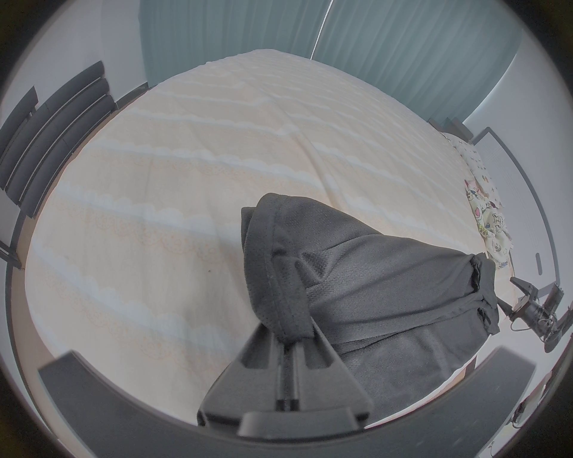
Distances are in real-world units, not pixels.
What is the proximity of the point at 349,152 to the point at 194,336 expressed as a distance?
0.858 feet

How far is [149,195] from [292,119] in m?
0.210

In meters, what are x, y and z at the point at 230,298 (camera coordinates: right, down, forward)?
(-0.036, 0.046, 0.094)

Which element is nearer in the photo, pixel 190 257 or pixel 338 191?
pixel 190 257

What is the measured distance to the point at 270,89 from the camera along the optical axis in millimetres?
250

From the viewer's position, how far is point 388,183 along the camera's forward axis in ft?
0.639

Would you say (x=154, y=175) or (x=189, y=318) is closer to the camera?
(x=189, y=318)

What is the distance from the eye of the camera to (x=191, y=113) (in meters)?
0.171

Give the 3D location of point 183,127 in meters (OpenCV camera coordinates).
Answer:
(-0.132, -0.132, 0.156)

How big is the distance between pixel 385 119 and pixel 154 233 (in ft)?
1.854

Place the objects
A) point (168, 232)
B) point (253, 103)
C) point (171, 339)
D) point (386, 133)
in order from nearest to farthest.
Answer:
point (171, 339) → point (168, 232) → point (253, 103) → point (386, 133)

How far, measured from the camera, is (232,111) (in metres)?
0.186

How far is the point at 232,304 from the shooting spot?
0.092 m

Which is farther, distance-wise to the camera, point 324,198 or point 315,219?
point 324,198

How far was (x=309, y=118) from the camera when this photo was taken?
21.7cm

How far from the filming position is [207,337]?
79 millimetres

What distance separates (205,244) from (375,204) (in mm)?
180

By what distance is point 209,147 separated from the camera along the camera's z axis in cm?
14.7

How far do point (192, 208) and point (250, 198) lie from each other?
49 mm

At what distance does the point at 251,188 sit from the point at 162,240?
0.085 m

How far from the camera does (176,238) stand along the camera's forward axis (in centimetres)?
10.1

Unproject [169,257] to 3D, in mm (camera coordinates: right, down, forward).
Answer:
(-83, 20, 94)

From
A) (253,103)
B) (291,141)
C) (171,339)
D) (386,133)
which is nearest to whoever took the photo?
(171,339)
